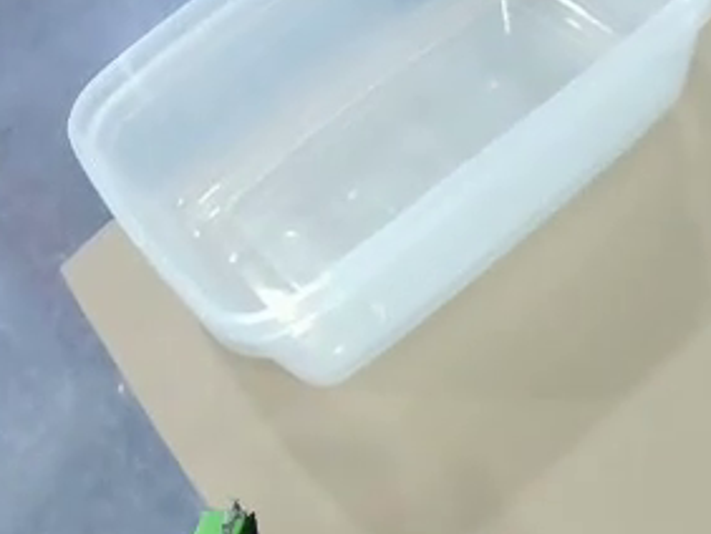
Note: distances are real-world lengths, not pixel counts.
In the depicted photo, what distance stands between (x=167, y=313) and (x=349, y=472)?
0.520 feet

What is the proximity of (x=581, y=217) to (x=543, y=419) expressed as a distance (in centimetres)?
12.3

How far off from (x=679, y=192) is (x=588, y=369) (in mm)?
121

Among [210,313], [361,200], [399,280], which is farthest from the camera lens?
[361,200]

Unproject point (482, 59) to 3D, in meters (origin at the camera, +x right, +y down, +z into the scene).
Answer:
(0.079, -0.133, 0.570)

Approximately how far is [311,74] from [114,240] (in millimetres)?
168

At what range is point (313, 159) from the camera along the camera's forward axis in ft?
1.84

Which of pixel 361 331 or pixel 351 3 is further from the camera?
pixel 351 3

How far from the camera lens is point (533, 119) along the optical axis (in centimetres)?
40.8

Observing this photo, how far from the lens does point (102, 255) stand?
1.937 feet

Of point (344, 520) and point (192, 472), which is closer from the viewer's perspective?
point (344, 520)

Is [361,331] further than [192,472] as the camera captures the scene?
No

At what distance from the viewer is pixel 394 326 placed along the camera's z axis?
18.63 inches

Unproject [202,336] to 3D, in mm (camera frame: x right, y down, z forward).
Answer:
(-91, 40, 537)

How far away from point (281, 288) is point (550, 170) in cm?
16.8

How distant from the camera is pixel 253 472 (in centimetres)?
48.5

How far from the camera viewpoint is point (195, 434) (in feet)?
1.66

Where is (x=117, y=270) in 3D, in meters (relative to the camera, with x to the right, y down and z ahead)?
(-0.155, 0.002, 0.580)

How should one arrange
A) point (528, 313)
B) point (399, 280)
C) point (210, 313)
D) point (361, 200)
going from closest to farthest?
point (210, 313) < point (399, 280) < point (528, 313) < point (361, 200)

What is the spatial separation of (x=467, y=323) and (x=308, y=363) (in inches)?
3.87

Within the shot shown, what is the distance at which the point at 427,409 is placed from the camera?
476 mm

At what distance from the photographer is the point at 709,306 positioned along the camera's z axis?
0.46m

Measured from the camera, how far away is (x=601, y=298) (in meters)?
0.48
